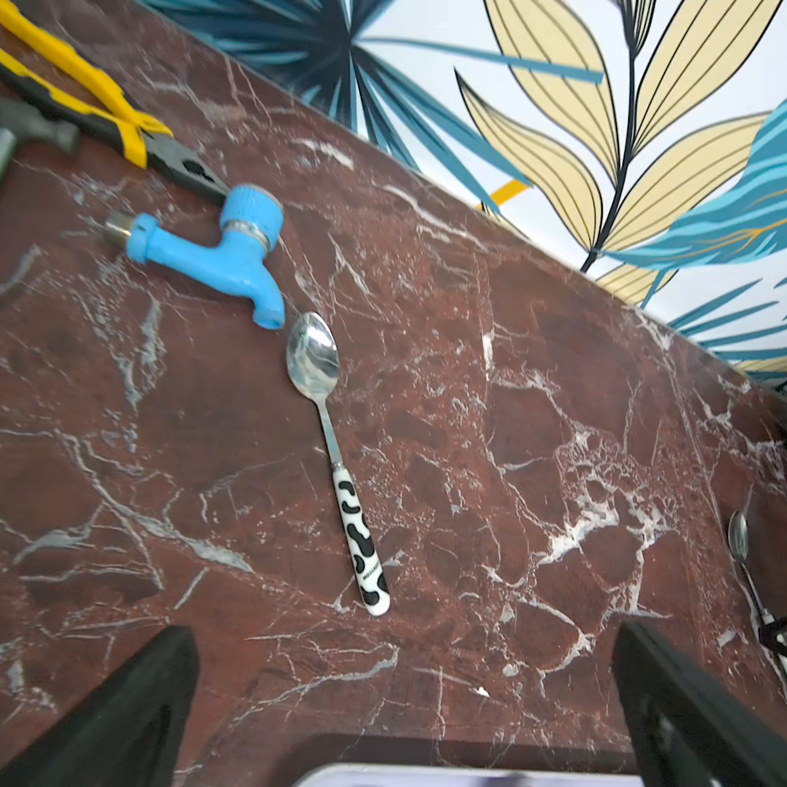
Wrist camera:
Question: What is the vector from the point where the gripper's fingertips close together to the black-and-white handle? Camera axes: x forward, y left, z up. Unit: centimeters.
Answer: [16.9, 2.6, -3.3]

